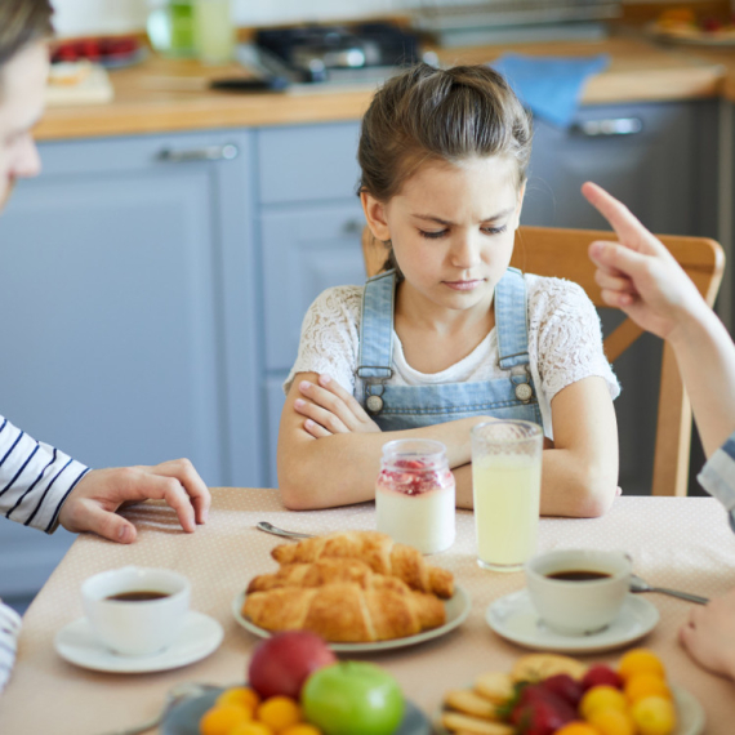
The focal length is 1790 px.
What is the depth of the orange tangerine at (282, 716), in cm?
132.7
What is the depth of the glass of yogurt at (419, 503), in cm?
174.5
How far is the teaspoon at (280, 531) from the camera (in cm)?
179.8
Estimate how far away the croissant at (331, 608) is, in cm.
151.0
